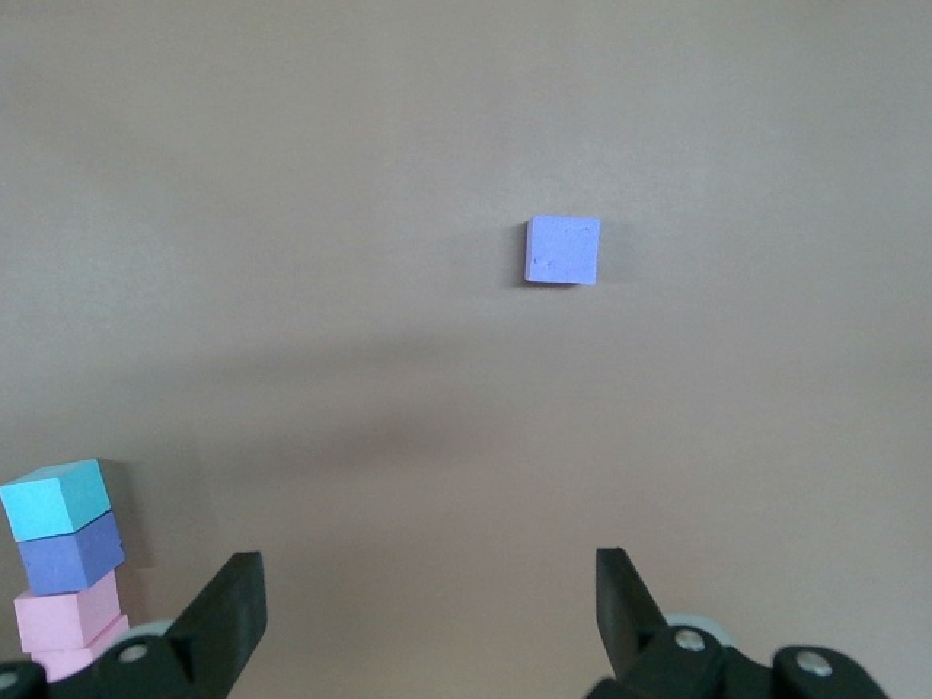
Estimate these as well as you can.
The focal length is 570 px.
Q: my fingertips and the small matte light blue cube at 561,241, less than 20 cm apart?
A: no
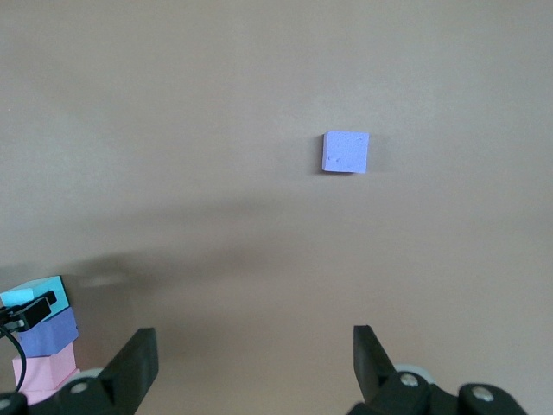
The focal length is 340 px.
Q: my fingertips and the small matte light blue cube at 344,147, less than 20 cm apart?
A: no
